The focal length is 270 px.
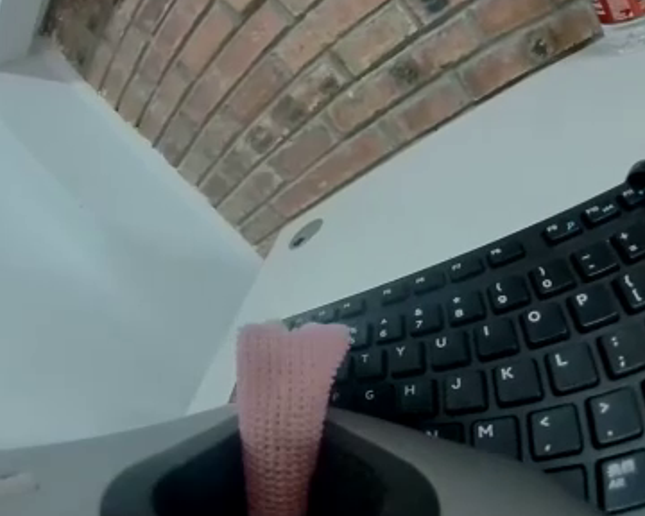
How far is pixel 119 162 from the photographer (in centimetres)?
41.3

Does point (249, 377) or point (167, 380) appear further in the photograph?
point (167, 380)

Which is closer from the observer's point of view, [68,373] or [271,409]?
[271,409]

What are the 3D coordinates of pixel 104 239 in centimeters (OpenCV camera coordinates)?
(-35.3, -3.5, 36.0)

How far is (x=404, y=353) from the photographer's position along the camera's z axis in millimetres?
121

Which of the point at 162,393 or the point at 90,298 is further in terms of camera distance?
the point at 162,393

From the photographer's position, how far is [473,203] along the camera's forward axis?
0.692 feet

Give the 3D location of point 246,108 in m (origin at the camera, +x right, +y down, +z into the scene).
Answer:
(-0.117, -0.245, 0.401)

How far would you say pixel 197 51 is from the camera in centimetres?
34.7

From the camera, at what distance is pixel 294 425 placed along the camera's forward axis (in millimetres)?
69

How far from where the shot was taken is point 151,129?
445mm

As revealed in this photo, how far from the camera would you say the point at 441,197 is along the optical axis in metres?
0.248

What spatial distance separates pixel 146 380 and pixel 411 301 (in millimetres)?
462

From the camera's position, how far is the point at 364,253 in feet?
0.883

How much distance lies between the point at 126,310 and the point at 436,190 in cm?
47.0

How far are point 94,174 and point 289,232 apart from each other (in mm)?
370

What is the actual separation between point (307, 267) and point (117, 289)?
1.046 feet

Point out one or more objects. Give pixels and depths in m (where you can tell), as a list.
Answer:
- black keyboard (567, 361)
- white table (550, 165)
- pink cloth (287, 405): 0.068 m
